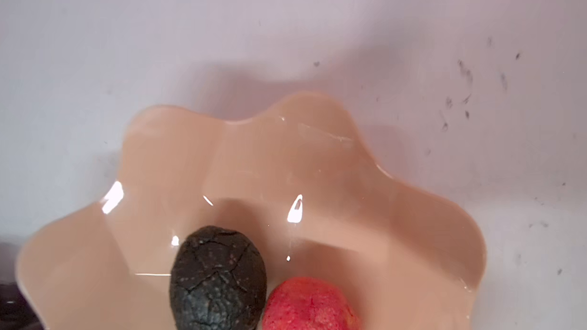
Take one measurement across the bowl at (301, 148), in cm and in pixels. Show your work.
Actual size ≈ 24.7 cm
Opposite edges: (21, 287), (478, 287)
Apparent size = 478 - 21 = 457 px
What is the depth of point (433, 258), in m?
0.175
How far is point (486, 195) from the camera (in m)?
0.224
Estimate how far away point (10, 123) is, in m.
0.260
